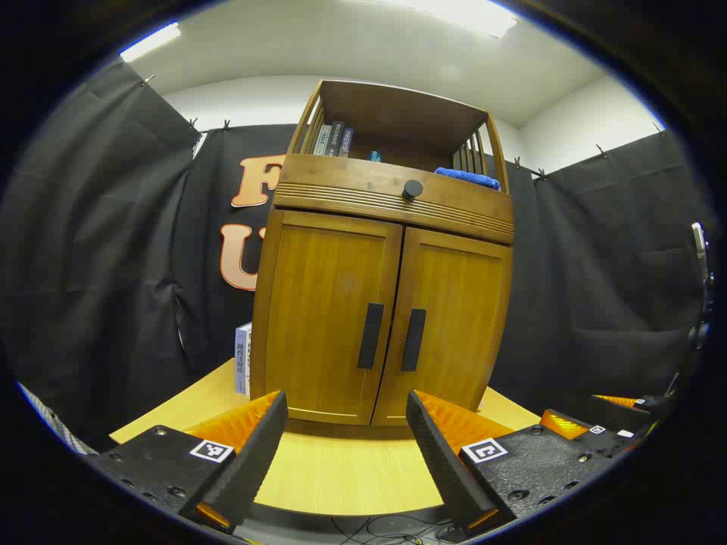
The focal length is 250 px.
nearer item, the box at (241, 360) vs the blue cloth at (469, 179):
the blue cloth
